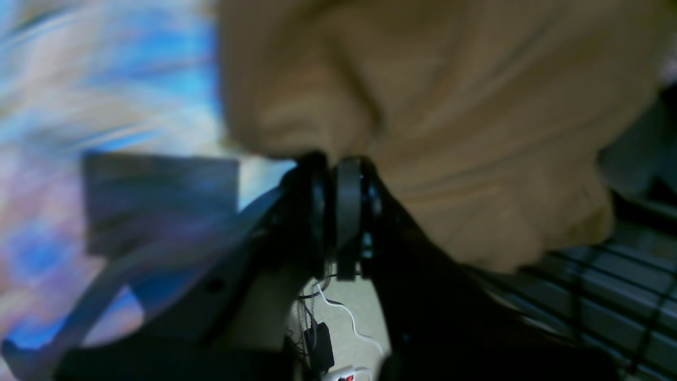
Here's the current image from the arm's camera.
Can you tell how far the spot at <64, 16> is from the camera? A rough figure will do. 3 inches
how far away is the spot at <64, 16> from the spot at <218, 279>
A rough figure will do. 3 inches
What's the camera depth reading for the spot at <70, 304>? A rough figure will do. 3 inches
